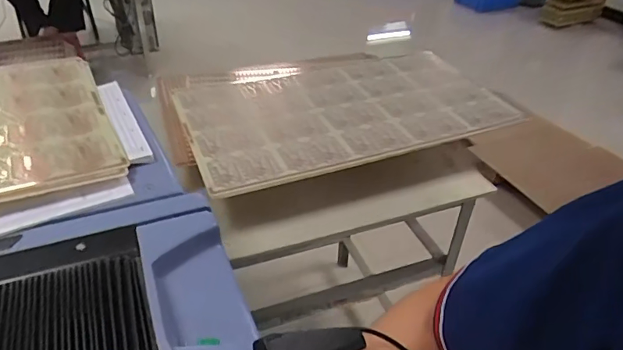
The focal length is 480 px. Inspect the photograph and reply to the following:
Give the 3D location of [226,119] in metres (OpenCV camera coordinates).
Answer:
(-0.154, -0.100, 0.865)

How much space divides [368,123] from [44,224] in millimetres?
581

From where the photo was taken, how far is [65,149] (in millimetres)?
535

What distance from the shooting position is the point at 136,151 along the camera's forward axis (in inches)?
21.43

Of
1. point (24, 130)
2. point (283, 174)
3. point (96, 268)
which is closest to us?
point (96, 268)

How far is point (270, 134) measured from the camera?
33.00 inches

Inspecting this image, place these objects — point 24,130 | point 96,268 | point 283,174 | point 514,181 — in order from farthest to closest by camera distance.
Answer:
point 514,181
point 283,174
point 24,130
point 96,268

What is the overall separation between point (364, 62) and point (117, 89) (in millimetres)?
592

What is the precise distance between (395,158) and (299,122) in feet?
0.613

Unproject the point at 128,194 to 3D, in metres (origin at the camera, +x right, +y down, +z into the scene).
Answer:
(-0.193, 0.021, 0.501)

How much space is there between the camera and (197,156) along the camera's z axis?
79.6 cm

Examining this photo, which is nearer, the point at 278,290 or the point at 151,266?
the point at 151,266

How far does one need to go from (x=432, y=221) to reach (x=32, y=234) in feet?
2.545

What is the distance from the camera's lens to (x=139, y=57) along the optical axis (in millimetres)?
2571

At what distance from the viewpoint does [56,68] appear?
2.316 feet

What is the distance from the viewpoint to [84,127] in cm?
57.6

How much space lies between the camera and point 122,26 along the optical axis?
2.468 m

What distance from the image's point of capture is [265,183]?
74.1 cm

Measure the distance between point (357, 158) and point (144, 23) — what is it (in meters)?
2.104

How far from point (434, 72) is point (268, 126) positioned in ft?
1.450

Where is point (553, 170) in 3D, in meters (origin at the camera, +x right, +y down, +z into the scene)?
(1.023, -0.018, 2.018)

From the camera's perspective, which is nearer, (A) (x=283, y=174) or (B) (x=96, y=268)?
(B) (x=96, y=268)

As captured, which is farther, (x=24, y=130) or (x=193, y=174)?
(x=193, y=174)
